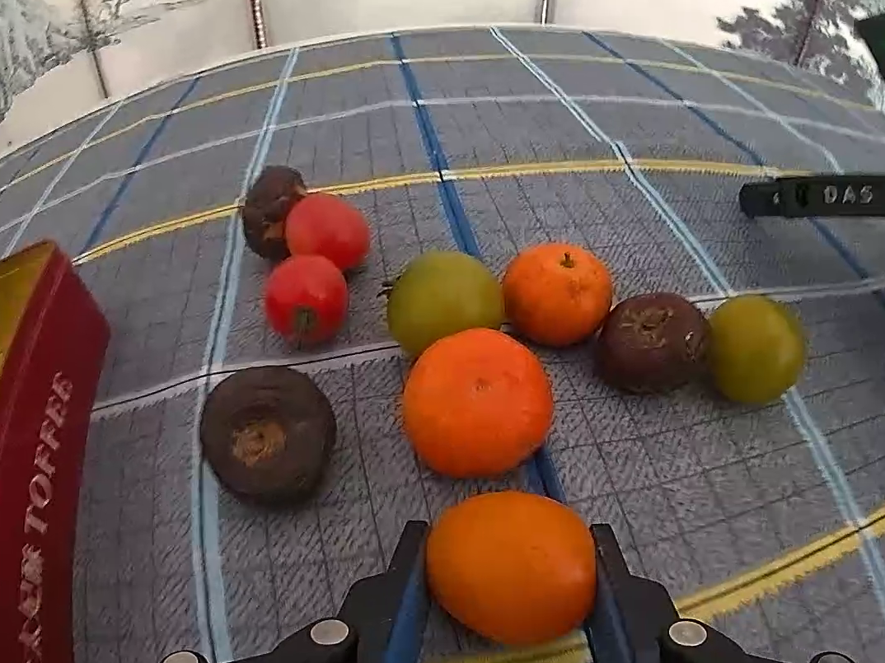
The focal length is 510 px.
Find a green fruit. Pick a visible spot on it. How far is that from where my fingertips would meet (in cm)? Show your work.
Where the fingertips would meet: at (504, 535), depth ~ 13.1 cm
Green fruit: at (446, 294), depth ~ 14.4 cm
Ahead = object depth - fingertip depth = 14.4 - 13.1 = 1.3 cm
Right of the fingertips ~ -1.7 cm
Down from the fingertips ~ -6.6 cm
Distance = sqrt(ahead**2 + right**2 + down**2) = sqrt(1.3**2 + (-1.7)**2 + (-6.6)**2) = 6.9 cm
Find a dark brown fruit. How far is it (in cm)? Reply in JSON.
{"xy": [652, 347], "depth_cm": 14.9}
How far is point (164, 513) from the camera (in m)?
0.128
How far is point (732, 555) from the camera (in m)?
0.133
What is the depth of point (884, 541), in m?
0.135
